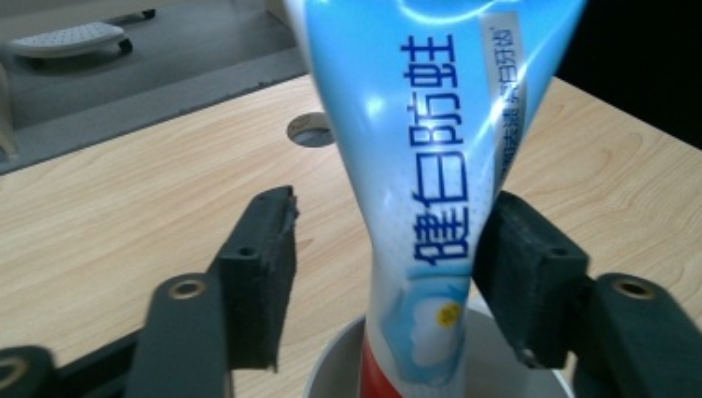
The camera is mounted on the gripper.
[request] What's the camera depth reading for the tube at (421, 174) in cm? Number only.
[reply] 7.4
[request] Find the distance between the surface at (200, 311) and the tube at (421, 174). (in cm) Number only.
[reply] 4.4
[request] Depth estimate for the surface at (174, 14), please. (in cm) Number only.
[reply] 203.3
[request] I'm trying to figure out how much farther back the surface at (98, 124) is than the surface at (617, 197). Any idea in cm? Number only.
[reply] 108.9
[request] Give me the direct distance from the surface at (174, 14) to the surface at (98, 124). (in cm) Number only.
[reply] 94.1
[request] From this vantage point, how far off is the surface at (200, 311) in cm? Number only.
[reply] 6.2
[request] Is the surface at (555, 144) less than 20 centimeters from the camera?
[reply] no
